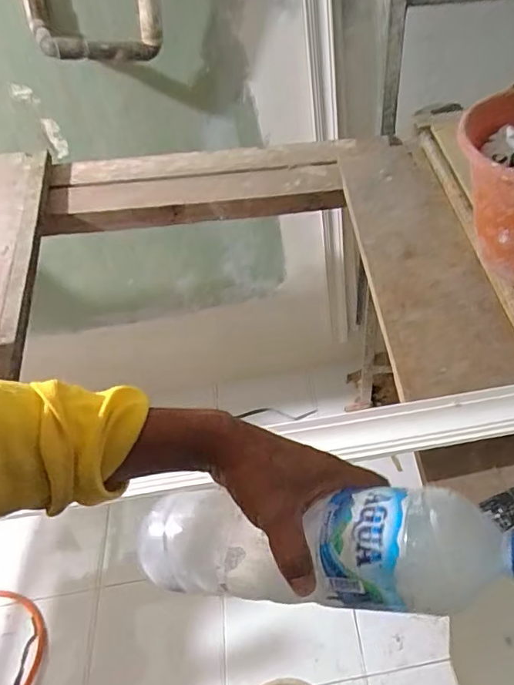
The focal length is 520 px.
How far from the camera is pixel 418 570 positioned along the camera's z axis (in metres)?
0.311

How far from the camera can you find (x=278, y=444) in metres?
0.382

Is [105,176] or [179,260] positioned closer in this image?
[105,176]

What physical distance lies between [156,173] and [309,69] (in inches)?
22.82

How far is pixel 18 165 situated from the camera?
49.94 inches

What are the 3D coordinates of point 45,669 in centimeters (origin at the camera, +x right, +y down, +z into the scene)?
(-64.5, 102.3, 163.3)

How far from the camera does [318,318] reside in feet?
6.743

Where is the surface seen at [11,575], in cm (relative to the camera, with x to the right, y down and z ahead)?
(-87.2, 85.6, 196.5)

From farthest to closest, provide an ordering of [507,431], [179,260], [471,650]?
[179,260], [507,431], [471,650]

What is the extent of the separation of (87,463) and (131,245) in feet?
4.984

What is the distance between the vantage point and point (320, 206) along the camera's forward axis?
44.14 inches

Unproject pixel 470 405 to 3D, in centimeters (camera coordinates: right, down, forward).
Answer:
(25.7, 7.6, 58.1)

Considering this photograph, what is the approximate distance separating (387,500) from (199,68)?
4.586 feet

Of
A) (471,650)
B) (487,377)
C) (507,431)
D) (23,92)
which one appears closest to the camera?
(471,650)

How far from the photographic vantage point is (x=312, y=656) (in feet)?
4.860

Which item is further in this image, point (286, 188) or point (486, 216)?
point (286, 188)

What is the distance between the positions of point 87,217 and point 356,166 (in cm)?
56.4

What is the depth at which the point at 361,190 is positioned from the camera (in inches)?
41.08

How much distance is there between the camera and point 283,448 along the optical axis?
1.255ft

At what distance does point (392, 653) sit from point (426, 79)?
162.2 cm

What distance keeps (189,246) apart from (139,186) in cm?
59.4

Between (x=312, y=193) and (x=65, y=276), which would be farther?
(x=65, y=276)

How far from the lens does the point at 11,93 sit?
1.518 meters
